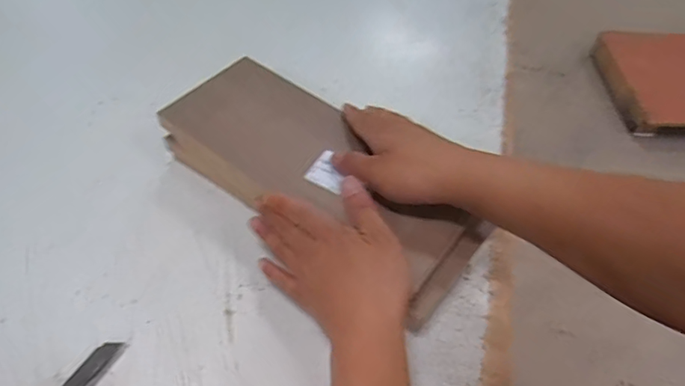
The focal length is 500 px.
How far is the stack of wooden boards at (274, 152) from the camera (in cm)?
47.0
